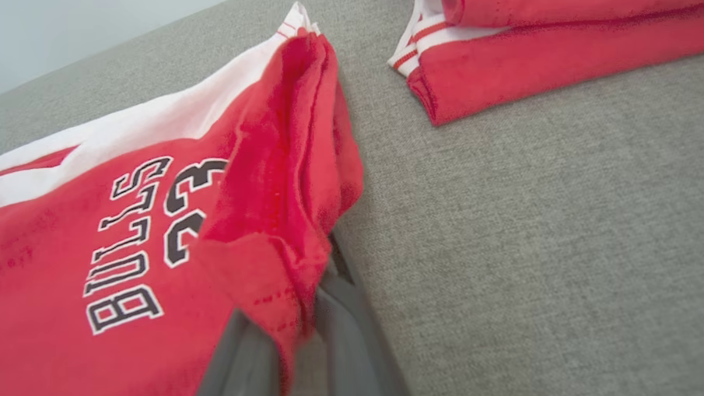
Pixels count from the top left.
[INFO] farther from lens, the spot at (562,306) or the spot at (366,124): spot at (366,124)
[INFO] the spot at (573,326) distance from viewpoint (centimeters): 11
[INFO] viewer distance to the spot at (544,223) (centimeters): 13
